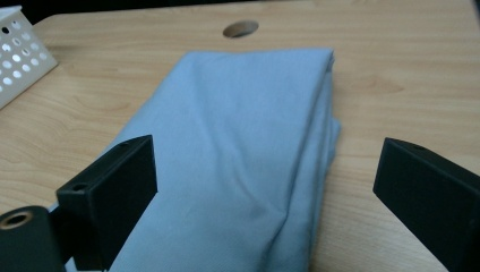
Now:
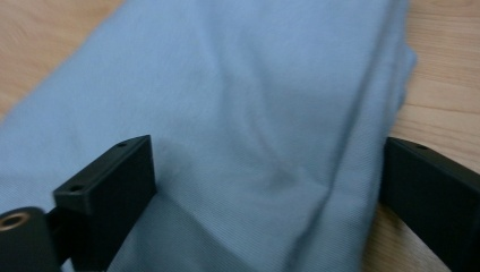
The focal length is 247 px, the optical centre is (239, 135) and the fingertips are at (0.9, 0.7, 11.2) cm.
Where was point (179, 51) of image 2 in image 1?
[186, 134]
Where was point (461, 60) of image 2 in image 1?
[370, 123]
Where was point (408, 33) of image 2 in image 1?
[336, 108]
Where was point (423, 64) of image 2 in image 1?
[348, 127]
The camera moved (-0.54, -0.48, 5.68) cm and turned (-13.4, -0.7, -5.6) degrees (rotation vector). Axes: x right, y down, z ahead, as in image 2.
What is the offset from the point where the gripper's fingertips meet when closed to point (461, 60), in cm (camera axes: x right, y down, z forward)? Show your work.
Same point in image 1: (370, 123)
Lens distortion: small
Corrected for the turn = (370, 123) rotated by (13.4, 0.7, 5.6) degrees = (382, 77)
Parallax in x = 382 - 461 = -79 px
Pixels from centre = 382 - 239 = 143 px
Depth = (focal length · move right - pixels from centre · move ahead) / parallax = (247 · (-0.54) - 143 · 5.68) / (-79) = (-133.38 - 812.24) / (-79) = -945.62 / (-79) = 12.0 cm
Right of the camera = (x - centre x) · depth / focal length = (461 - 239) · 12.0 / 247 = 10.8 cm
Down from the camera = (y - centre y) · depth / focal length = (60 - 135) · 12.0 / 247 = -3.6 cm
From the fingertips = (right, down, depth) - fingertips = (10.8, -3.6, 12.0) - (0.9, 0.7, 11.2) = (9.9, -4.3, 0.8) cm
Between the fingers? no
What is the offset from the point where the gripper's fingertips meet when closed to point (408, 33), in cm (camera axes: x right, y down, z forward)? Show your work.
Same point in image 1: (336, 108)
Lens distortion: small
Corrected for the turn = (336, 108) rotated by (13.4, 0.7, 5.6) degrees = (350, 57)
Parallax in x = 350 - 408 = -58 px
Pixels from centre = 350 - 239 = 111 px
Depth = (focal length · move right - pixels from centre · move ahead) / parallax = (247 · (-0.54) - 111 · 5.68) / (-58) = (-133.38 - 630.48) / (-58) = -763.86 / (-58) = 13.2 cm
Right of the camera = (x - centre x) · depth / focal length = (408 - 239) · 13.2 / 247 = 9.0 cm
Down from the camera = (y - centre y) · depth / focal length = (33 - 135) · 13.2 / 247 = -5.5 cm
From the fingertips = (right, down, depth) - fingertips = (9.0, -5.5, 13.2) - (0.9, 0.7, 11.2) = (8.1, -6.2, 2.0) cm
Between the fingers? no
